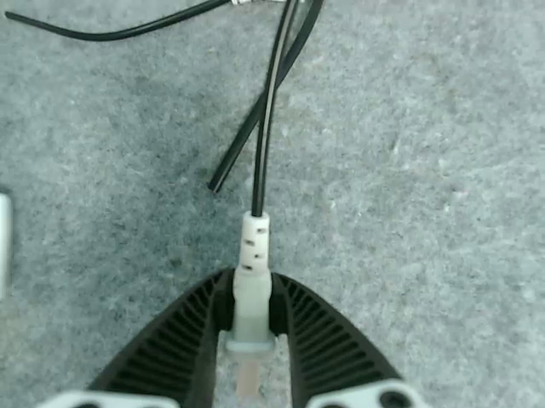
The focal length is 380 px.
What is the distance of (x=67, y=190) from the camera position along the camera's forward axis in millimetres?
180

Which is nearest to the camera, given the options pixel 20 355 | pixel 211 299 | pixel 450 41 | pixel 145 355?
pixel 145 355

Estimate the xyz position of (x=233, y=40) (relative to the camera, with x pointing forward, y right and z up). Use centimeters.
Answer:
(19.8, -2.5, 8.5)

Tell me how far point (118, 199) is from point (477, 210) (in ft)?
0.53

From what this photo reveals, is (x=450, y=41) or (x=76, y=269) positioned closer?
(x=76, y=269)

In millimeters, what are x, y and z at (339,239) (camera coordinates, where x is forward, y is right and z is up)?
(166, 25, -15)

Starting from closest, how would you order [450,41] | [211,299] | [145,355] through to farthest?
[145,355] → [211,299] → [450,41]

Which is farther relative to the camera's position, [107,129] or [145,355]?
[107,129]

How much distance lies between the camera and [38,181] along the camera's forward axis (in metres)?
0.18

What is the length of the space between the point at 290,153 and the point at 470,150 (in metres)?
0.08

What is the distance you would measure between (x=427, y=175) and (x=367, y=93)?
49 millimetres

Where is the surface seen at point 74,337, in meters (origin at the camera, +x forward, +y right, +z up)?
(0.164, -0.088, -0.056)

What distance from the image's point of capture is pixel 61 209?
178 millimetres

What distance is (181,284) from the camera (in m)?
0.17

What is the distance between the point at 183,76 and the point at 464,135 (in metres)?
0.14

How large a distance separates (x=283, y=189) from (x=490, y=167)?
93 millimetres

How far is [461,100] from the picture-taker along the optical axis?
184 mm

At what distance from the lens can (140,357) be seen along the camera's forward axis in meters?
0.08

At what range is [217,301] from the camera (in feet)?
0.35

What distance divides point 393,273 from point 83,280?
0.14 metres

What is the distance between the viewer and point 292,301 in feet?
0.35

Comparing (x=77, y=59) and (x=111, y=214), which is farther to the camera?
(x=77, y=59)

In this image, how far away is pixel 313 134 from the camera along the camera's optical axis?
181mm
